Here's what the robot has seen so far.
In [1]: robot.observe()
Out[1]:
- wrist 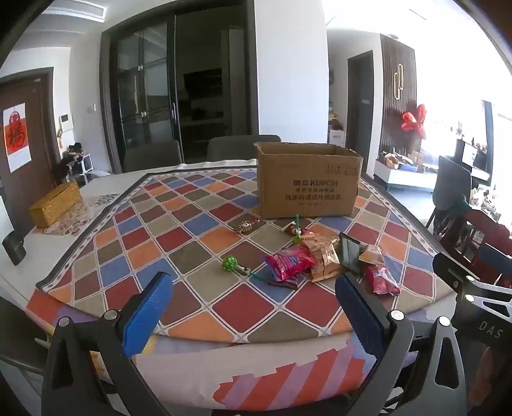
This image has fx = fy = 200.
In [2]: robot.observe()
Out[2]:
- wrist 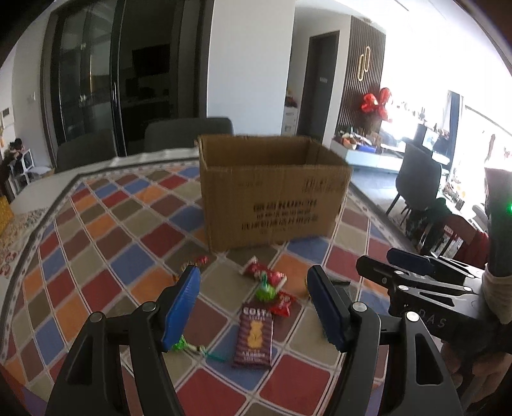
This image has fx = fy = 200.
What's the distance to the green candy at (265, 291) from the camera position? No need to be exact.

I'd estimate 25 centimetres.

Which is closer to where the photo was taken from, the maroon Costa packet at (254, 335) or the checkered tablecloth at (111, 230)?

the maroon Costa packet

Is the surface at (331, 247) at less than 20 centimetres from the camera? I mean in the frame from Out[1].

No.

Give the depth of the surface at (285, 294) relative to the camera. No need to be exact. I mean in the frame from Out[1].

About 28 centimetres.

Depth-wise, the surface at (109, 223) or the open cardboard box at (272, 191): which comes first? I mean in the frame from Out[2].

The open cardboard box at (272, 191) is the nearer one.

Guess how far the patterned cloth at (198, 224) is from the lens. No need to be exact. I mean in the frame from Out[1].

45 centimetres or so.

